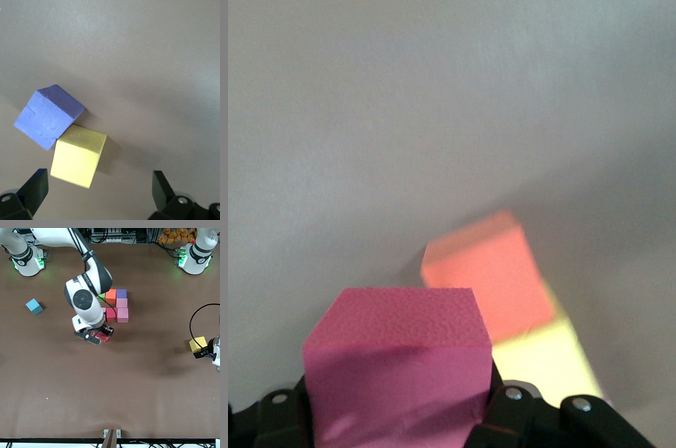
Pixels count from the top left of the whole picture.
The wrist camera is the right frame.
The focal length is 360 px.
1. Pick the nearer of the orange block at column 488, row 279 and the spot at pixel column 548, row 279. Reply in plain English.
In this photo, of the orange block at column 488, row 279 and the spot at pixel column 548, row 279, the one closer to the camera is the orange block at column 488, row 279.
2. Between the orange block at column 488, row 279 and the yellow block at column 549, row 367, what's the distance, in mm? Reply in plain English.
Between the orange block at column 488, row 279 and the yellow block at column 549, row 367, the distance is 65 mm.
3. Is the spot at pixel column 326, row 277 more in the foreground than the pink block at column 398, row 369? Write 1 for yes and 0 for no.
0
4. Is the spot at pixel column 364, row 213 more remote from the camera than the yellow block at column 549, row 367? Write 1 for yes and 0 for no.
1
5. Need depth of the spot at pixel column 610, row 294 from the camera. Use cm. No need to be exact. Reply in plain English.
Measured from the camera, the spot at pixel column 610, row 294 is 28 cm away.
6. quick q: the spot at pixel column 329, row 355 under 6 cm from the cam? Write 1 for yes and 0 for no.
0
